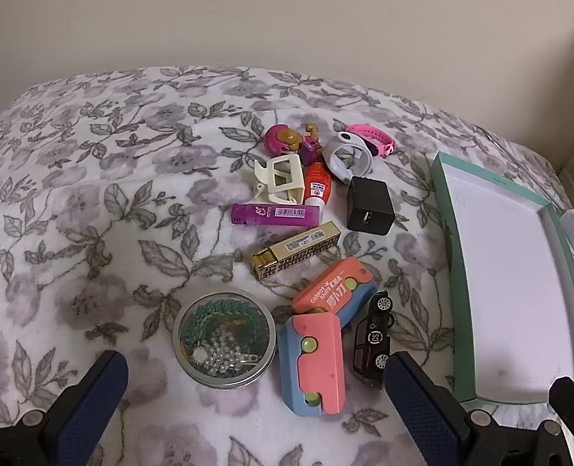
**Question:** Which object has the greater depth, point <47, 61> or point <60, 270>?
**Answer:** It would be point <47, 61>.

**Question:** Which sits closer to the camera, point <444, 393> or point <116, 173>, in this frame?
**Answer:** Point <444, 393>, it seems.

**Question:** Order point <512, 313> and point <273, 433> by distance to the camera: which is closest?
**Answer:** Point <273, 433>.

**Question:** At what distance from the camera does point <35, 346> appear (cm)?
**Answer:** Around 18.0 cm.

**Question:** How far does point <273, 433> sit from point <47, 61> (cm)?
**Answer:** They're about 86.7 cm apart.

